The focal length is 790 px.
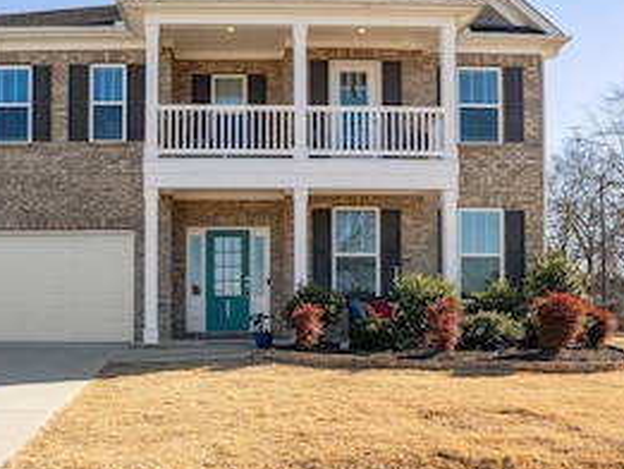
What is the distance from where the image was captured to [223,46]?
1662cm

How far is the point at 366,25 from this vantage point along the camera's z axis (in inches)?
616

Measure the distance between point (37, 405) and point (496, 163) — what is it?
454 inches

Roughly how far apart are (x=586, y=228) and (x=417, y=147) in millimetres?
29289

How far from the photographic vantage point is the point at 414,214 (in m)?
17.0

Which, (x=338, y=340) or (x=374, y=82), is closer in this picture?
(x=338, y=340)

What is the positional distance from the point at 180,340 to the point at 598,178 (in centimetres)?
3129

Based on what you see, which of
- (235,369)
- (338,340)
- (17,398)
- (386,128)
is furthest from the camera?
(386,128)

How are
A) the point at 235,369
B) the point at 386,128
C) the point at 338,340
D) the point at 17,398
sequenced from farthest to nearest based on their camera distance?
the point at 386,128 → the point at 338,340 → the point at 235,369 → the point at 17,398

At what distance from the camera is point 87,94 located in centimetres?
1603

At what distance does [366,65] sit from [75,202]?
673 centimetres

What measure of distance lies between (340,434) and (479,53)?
12.1 meters

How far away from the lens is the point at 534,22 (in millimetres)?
17808

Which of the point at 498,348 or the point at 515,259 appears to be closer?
the point at 498,348

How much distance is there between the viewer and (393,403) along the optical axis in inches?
346

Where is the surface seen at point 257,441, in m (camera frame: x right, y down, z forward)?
(-0.50, 1.85, 6.88)

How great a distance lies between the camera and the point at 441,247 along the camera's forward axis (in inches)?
646

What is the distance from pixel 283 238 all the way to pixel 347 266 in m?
1.48

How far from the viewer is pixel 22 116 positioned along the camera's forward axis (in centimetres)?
1595

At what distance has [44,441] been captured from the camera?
22.1 ft

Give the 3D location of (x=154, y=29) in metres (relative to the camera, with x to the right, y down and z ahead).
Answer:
(-3.01, -3.82, 15.02)

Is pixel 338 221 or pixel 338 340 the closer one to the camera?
pixel 338 340

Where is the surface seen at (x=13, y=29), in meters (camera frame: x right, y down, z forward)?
(-6.00, -4.07, 15.68)
